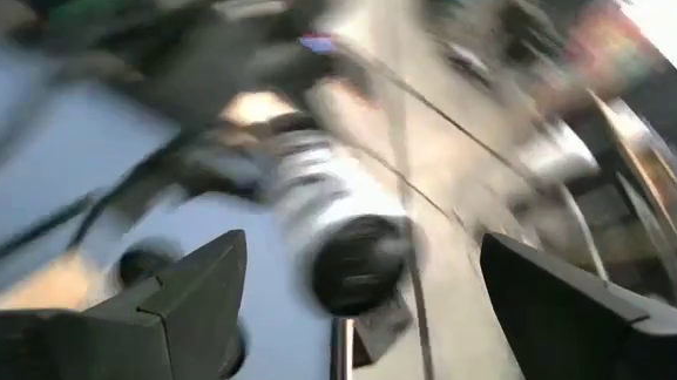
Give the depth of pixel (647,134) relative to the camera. 1.83 m
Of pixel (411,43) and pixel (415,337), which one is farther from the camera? Pixel (411,43)
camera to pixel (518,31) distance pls 3.41 m
